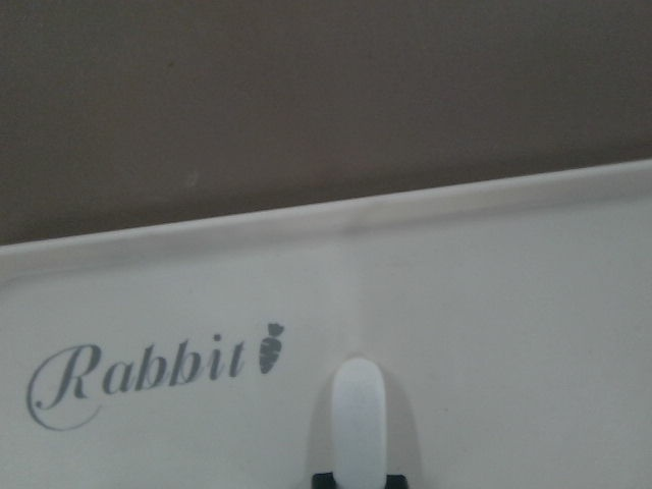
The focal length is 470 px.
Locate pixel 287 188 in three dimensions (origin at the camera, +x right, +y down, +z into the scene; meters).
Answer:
(-0.013, -0.020, 0.161)

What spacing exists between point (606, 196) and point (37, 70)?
198mm

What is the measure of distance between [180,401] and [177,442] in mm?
14

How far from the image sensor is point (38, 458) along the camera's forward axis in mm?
157

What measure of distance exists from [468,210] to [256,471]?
113 mm

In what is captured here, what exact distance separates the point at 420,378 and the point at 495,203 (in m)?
0.07

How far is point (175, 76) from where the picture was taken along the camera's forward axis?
0.525ft

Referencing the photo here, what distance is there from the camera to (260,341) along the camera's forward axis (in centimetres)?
15.9

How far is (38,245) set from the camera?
15.4 centimetres

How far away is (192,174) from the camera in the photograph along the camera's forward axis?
16.0 cm

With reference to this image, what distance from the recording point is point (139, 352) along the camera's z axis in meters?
0.16

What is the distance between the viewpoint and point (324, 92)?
162 mm

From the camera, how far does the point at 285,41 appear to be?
6.34 inches

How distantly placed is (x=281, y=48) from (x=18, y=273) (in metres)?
0.12

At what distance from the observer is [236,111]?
0.527 feet

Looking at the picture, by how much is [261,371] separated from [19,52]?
135mm

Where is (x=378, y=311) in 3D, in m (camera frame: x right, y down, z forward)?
(0.018, 0.022, 0.160)

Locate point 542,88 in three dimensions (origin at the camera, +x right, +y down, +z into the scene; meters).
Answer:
(0.075, -0.055, 0.164)
